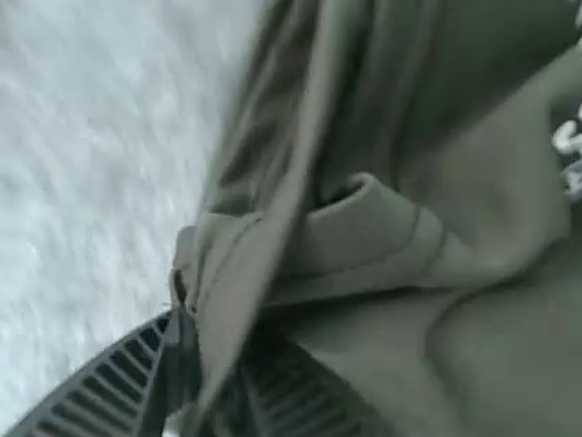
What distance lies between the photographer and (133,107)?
16.3 centimetres

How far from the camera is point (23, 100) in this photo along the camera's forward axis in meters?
0.159

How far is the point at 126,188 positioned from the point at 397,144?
75mm

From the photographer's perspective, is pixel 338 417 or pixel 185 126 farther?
pixel 185 126

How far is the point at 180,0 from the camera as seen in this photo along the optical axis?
155 mm

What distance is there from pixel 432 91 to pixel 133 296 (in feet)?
0.336

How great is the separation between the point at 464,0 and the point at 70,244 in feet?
0.404

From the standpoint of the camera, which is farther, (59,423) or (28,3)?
(28,3)

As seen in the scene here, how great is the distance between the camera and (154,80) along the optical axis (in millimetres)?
161

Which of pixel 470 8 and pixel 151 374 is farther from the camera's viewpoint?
pixel 470 8

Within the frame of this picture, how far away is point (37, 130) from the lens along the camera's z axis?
6.40 inches

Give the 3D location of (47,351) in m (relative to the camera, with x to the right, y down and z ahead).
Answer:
(-0.076, 0.041, 0.186)

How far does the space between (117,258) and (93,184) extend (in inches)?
0.92

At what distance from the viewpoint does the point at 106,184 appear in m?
0.170

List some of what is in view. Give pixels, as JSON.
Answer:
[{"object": "dark shirt", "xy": [488, 308]}]

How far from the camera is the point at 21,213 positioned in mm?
170

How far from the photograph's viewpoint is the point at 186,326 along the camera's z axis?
0.126 meters

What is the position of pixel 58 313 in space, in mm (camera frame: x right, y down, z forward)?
(-71, 29, 182)
